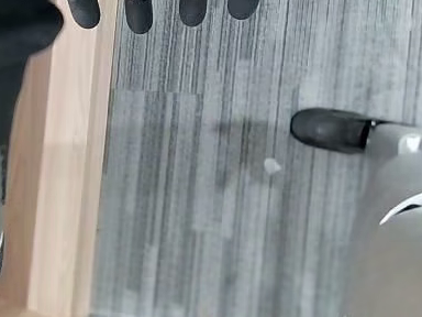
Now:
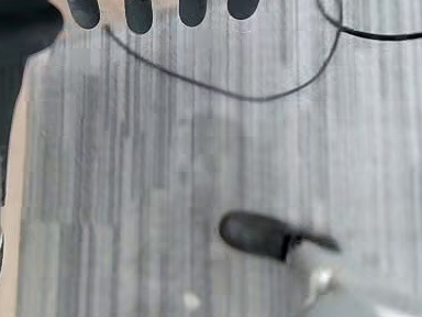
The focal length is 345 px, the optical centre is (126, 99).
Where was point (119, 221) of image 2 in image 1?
[203, 90]
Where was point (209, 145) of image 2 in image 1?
[305, 13]
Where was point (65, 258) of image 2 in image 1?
[149, 123]
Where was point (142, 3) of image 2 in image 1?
on the gripper
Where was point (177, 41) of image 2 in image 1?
out of view
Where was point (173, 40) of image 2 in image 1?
out of view
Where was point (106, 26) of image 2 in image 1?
out of view
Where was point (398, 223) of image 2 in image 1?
out of view
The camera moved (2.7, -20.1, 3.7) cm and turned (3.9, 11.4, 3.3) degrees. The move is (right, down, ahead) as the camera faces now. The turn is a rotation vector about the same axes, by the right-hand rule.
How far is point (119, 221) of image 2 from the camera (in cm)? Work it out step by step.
In image 1: (203, 90)
Lens distortion: small
With the camera's turn undone = (203, 90) rotated by (-3.9, -11.4, -3.3) degrees = (133, 111)
Disparity in y = 111 - 221 = -110 px
Pixels from centre = 111 - 99 = 12 px
Depth = (focal length × move down - pixels from centre × move ahead) / disparity = (345 × (-20.1) - 12 × 3.7) / (-110) = (-6934.5 - 44.4) / (-110) = -6978.9 / (-110) = 63.4 cm
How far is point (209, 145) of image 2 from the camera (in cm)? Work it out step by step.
In image 1: (305, 13)
Lens distortion: small
With the camera's turn undone = (305, 13) rotated by (-3.9, -11.4, -3.3) degrees = (219, 36)
Disparity in y = 36 - 145 = -109 px
Pixels from centre = 36 - 99 = -63 px
Depth = (focal length × move down - pixels from centre × move ahead) / disparity = (345 × (-20.1) - (-63) × 3.7) / (-109) = (-6934.5 - (-233.1)) / (-109) = -6701.4 / (-109) = 61.5 cm
